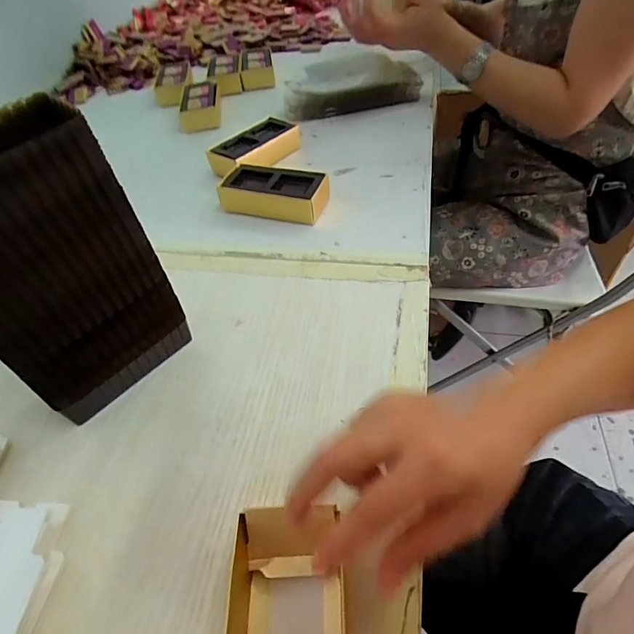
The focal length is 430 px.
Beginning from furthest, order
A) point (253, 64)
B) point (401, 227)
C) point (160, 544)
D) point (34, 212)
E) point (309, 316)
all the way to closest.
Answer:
point (253, 64) > point (401, 227) > point (309, 316) > point (160, 544) > point (34, 212)

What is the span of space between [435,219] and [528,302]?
24.1cm

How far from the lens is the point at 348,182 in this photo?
523 mm

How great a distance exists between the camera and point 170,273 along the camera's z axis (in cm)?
43.8

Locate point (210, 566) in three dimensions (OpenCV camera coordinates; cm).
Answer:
(-6.3, 14.7, 25.3)

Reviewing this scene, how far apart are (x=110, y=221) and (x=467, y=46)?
1.808 feet

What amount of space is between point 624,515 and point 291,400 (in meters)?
0.332

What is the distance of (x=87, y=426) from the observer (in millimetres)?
323

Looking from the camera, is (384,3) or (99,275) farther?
(384,3)

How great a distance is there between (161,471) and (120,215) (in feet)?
0.563

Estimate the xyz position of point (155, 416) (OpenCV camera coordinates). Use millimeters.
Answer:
(-121, 75, 323)

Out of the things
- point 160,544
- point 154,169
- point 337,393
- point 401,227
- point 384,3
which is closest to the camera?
point 160,544

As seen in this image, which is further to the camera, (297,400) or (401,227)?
(401,227)

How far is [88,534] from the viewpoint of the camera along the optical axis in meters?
0.271

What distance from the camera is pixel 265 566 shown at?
241mm

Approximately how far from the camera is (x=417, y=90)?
0.656 meters

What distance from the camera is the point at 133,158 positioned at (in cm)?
59.7

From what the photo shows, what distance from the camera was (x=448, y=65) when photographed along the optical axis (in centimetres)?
60.9

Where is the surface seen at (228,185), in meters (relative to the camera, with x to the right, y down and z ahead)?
(-0.099, -0.147, 0.480)

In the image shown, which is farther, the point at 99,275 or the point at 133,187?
the point at 133,187

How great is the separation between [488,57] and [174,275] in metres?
0.494

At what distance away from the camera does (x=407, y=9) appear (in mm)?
524

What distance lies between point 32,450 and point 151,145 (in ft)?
1.551
